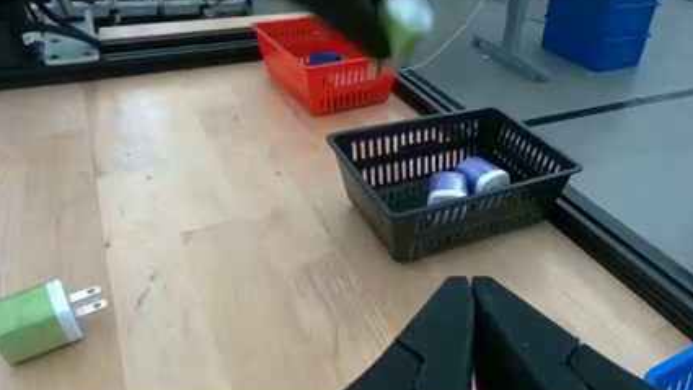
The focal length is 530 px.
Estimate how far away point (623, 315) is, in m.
0.332
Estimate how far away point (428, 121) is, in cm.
42.3
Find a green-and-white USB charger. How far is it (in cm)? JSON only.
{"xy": [406, 17], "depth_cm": 32.4}
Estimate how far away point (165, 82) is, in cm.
56.7
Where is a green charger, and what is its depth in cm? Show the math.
Location: (39, 317)
Edge pixels: (36, 286), (58, 346)
Size in the image = √((58 - 36)² + (346 - 286)²) = 64 px
True size ≈ 3.3 cm
Depth = focal length · true size / size in the image = 530 · 3.3 / 64 = 27.3 cm
